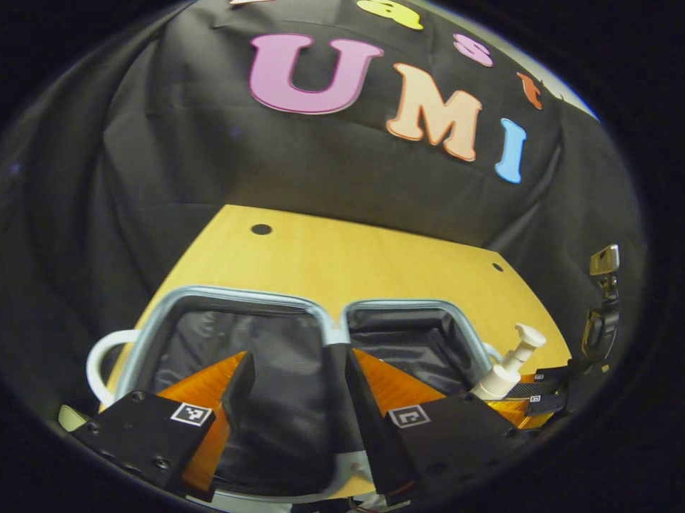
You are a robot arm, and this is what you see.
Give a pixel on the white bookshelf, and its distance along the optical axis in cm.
I can't answer that: there isn't a white bookshelf in the photo.

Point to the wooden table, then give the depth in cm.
[362, 256], 56.5 cm

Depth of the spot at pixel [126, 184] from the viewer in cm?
40.8 cm

